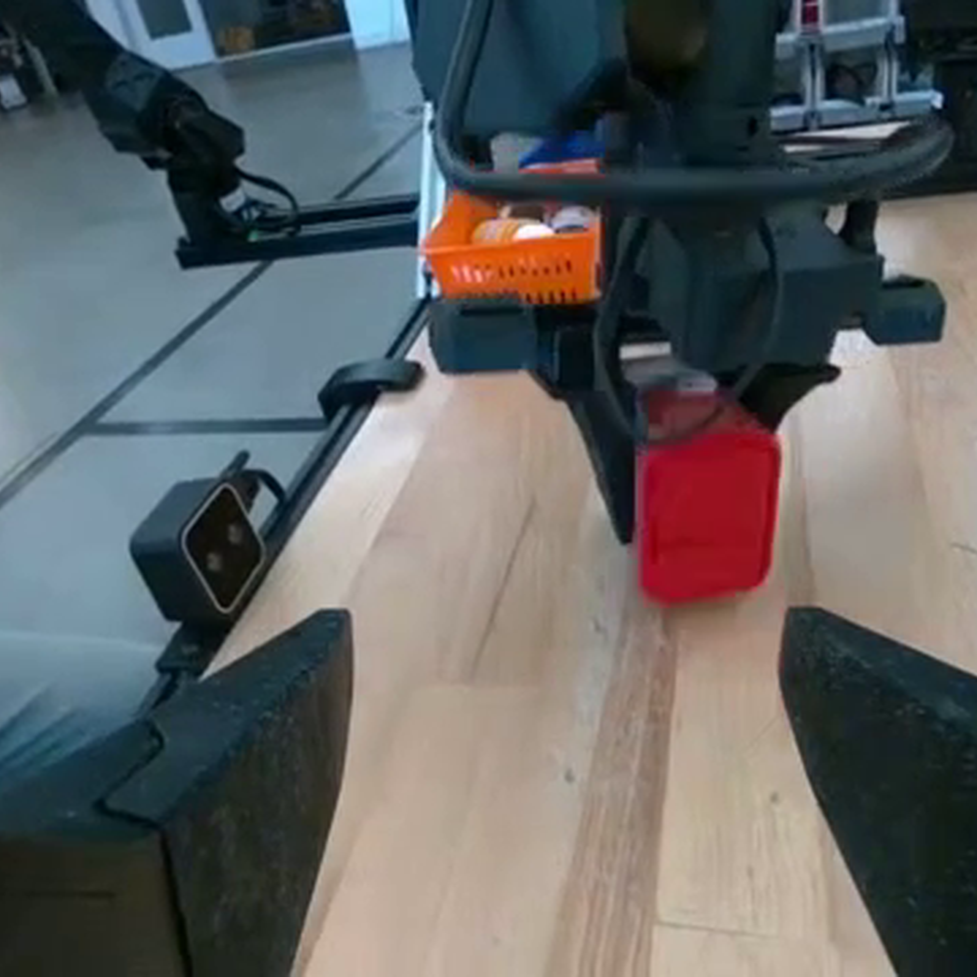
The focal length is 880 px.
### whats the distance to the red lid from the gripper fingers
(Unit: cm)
20 cm.

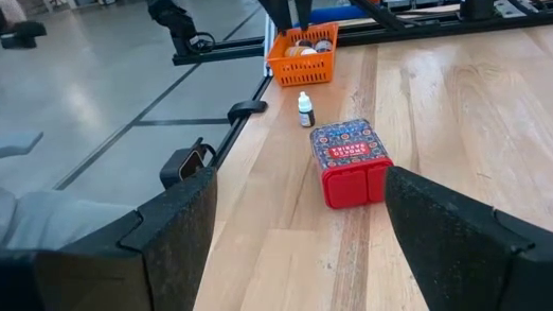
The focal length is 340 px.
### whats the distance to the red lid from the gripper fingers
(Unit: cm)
22 cm.

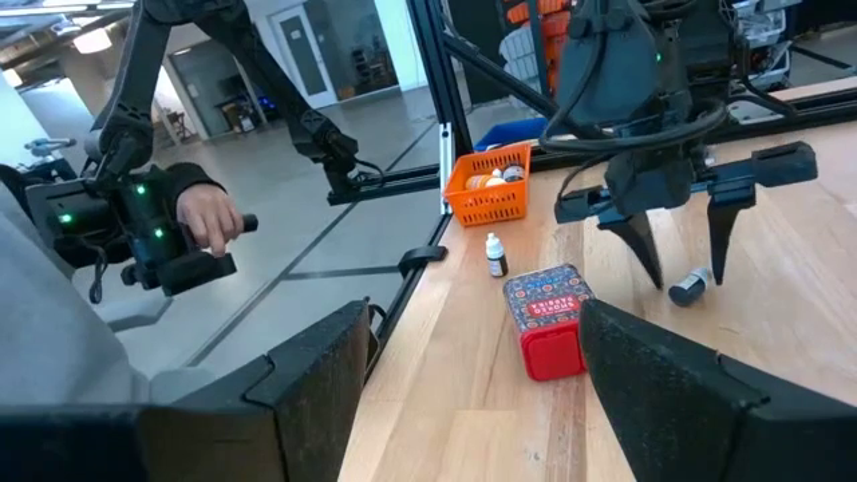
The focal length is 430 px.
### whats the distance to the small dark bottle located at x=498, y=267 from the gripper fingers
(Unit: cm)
36 cm.

